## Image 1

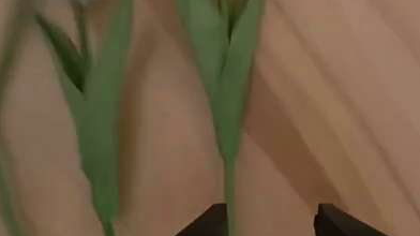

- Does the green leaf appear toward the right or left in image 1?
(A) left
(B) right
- (A)
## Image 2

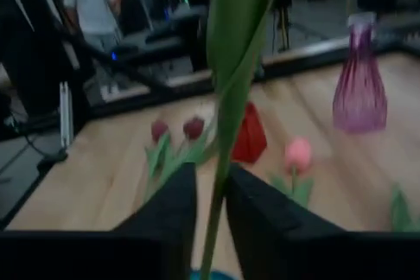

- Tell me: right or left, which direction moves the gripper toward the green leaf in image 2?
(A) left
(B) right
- (B)
